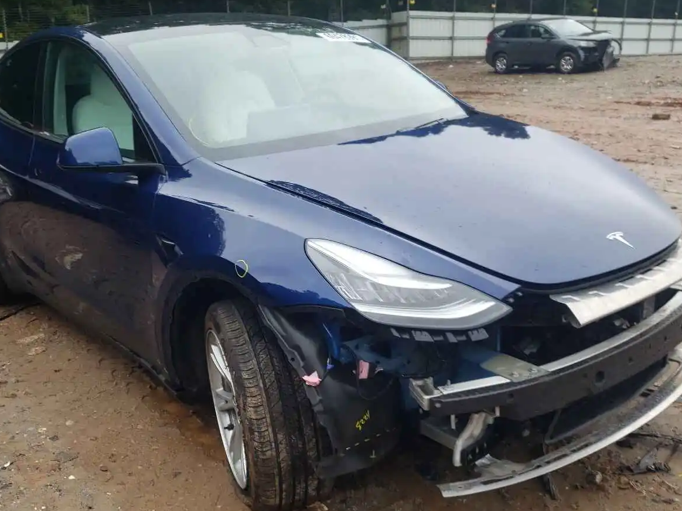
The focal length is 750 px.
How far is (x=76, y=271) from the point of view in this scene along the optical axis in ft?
11.7

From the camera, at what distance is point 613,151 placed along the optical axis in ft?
31.0

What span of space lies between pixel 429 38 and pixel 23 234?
2890 centimetres

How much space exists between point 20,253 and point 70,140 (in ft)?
4.78

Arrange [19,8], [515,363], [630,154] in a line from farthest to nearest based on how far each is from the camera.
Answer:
1. [19,8]
2. [630,154]
3. [515,363]

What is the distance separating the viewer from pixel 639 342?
8.06 feet

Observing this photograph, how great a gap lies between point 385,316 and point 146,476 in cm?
150

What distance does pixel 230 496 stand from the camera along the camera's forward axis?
9.54 ft

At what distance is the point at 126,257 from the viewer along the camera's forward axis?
3.10m

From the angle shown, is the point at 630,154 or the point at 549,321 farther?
the point at 630,154

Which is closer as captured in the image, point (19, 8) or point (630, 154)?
point (630, 154)

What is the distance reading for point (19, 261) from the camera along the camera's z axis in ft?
13.9

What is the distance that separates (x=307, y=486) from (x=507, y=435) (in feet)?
2.34

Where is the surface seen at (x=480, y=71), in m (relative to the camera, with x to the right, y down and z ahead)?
(4.44, -5.91, 24.61)

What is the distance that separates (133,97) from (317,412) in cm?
163

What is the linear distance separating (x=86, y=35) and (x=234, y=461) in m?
2.18

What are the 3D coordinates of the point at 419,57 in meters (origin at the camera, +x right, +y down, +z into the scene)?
(3.16, -8.04, 30.95)

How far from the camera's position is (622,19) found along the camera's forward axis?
39510mm

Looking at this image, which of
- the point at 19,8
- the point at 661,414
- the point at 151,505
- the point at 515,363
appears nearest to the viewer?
the point at 515,363

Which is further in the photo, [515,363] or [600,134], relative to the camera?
[600,134]

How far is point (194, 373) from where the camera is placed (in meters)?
3.06

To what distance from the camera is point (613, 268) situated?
8.04 ft

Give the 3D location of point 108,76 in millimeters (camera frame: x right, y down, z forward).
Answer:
(-1046, -805, 3338)
